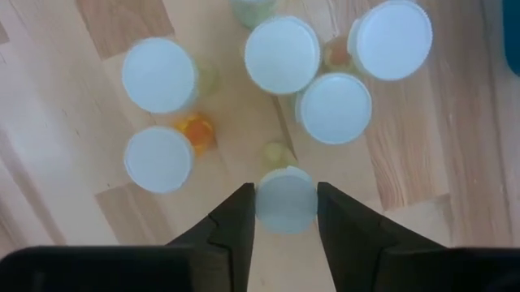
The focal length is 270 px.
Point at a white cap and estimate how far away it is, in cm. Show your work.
Location: (159, 151)
Edge pixels: (124, 159), (192, 159)
Size in pixels = 192 - 124 = 68 px
Actual size ≈ 2.6 cm
Distance = focal length · actual size / size in pixels = 270 · 2.6 / 68 = 10.3 cm
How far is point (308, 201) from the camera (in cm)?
10.2
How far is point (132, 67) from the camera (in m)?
0.09
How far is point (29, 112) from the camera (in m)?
0.16
